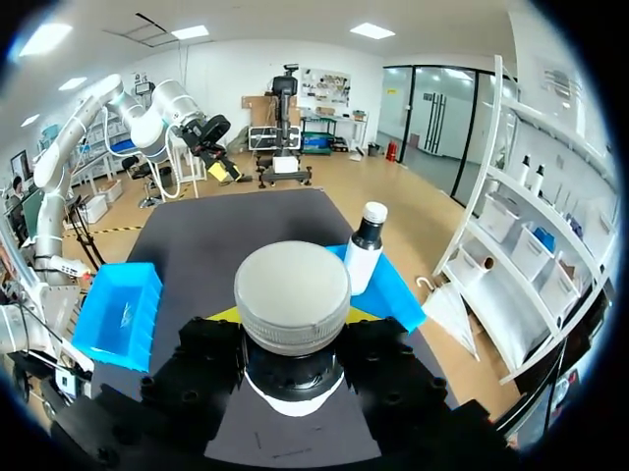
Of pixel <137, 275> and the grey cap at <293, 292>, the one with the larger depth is pixel <137, 275>.
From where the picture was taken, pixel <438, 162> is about 3.03 m away.
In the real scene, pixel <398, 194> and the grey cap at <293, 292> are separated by 2.96 m, point to point.
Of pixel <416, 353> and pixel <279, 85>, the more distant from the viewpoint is pixel <279, 85>.
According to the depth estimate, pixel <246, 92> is 3.31 m from the camera.
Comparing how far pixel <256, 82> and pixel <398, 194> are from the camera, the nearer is pixel <398, 194>.
